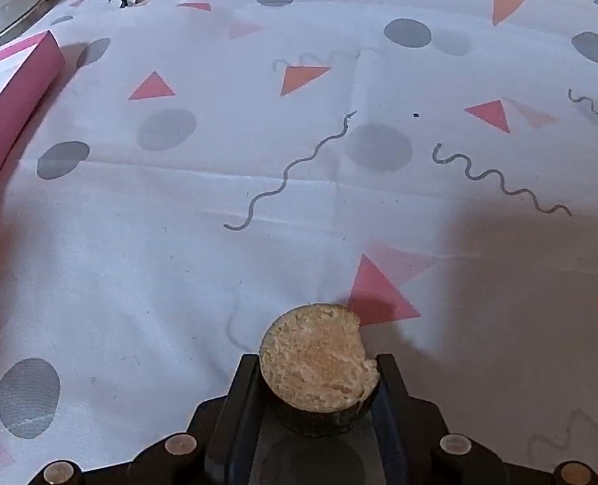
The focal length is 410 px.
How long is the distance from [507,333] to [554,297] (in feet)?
0.088

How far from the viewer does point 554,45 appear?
224 millimetres

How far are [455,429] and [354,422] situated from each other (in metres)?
0.033

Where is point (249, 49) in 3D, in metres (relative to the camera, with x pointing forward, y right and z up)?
(0.233, -0.031, 0.119)

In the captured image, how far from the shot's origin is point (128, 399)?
0.120 metres

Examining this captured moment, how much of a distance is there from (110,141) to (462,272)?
17.5 cm

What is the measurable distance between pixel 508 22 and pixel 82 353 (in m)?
0.311

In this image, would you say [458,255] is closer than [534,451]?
No

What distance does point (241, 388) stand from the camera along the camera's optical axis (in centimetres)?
9.9

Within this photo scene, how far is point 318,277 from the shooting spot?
14.3 cm

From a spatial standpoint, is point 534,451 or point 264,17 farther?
point 264,17

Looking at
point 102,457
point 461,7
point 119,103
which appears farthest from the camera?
point 461,7

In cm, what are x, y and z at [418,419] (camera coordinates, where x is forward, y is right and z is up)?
(8.6, 2.7, -4.1)

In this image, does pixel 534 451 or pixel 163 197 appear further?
pixel 163 197

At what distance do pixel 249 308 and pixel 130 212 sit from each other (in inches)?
2.76

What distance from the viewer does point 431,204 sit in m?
0.160

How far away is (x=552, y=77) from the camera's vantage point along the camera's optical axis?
0.210m

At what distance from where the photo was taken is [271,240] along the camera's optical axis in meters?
0.153

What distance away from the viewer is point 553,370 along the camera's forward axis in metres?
0.117

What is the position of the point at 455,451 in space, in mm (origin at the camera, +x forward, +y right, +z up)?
(73, 32, -43)

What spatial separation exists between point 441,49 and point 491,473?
0.782 feet

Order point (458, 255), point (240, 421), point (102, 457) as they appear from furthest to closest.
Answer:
point (458, 255) > point (102, 457) > point (240, 421)

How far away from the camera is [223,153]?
181 mm
